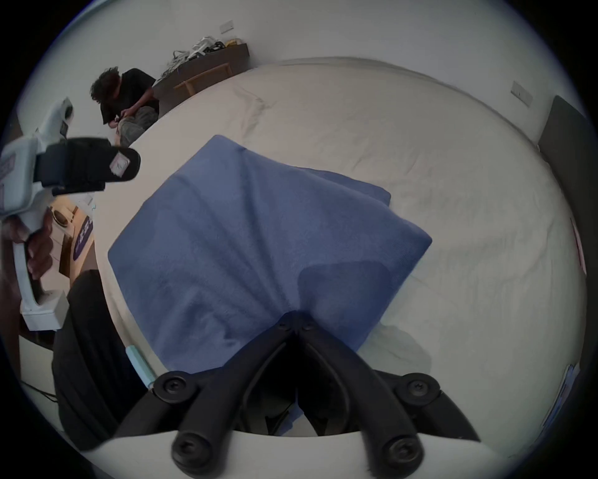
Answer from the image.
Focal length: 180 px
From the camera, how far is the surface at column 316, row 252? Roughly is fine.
125 mm.

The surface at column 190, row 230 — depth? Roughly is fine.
142 mm.

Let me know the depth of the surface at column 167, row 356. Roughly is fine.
103 mm.

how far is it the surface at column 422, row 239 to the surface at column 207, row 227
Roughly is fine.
178 mm.

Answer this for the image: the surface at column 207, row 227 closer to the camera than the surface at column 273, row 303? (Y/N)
N.

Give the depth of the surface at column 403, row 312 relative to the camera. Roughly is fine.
109 mm.

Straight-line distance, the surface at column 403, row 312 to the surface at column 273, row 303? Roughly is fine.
96 mm.

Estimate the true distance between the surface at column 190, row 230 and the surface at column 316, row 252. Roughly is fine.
114 mm.

